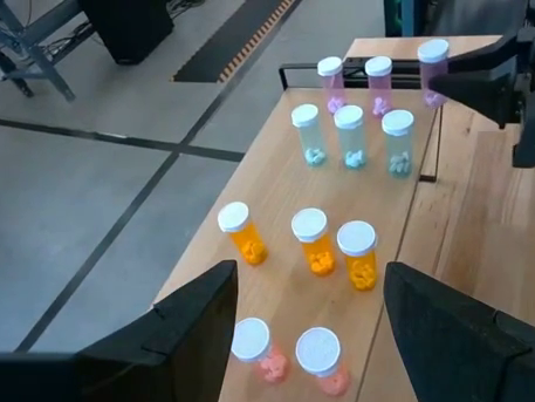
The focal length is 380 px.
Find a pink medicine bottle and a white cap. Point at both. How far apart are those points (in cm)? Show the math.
Pink medicine bottle: pixel (253, 349), depth ≈ 23.4 cm
White cap: pixel (319, 346), depth ≈ 22.4 cm
Gap across the image ≈ 4.0 cm
Depth gap = 23.4 - 22.4 = 1.0 cm
Distance = √(gap across the image² + depth gap²) = √(4.0² + 1.0²) = 4.1 cm
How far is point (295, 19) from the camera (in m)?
2.943
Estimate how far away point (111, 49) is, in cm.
318.3
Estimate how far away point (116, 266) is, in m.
1.806
